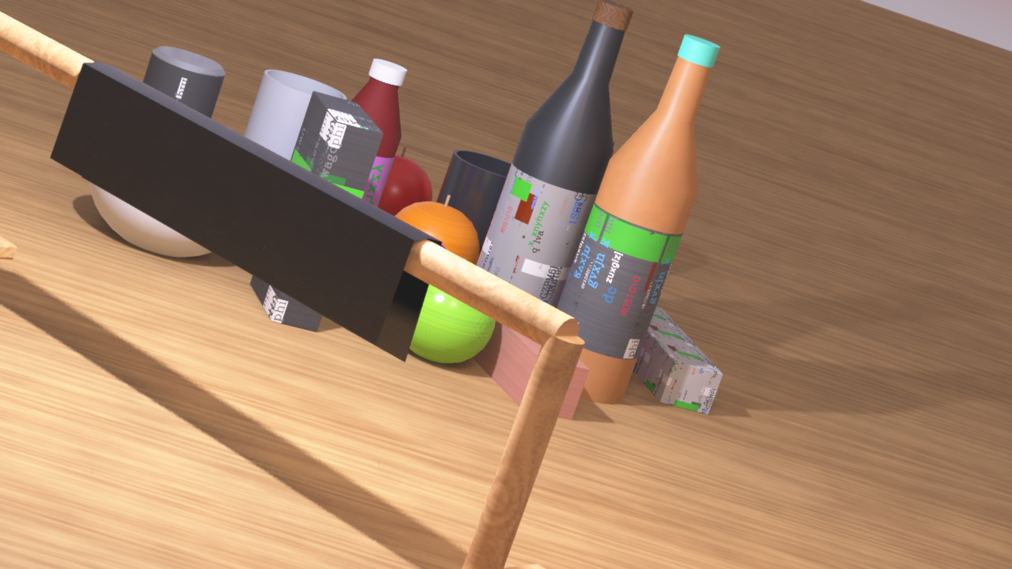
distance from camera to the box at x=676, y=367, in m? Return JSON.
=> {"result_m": 2.20}
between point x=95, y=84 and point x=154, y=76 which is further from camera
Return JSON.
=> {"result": "point x=154, y=76"}
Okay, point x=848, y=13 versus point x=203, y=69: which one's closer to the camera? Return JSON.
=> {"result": "point x=203, y=69"}
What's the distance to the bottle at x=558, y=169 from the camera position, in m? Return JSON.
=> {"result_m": 2.14}
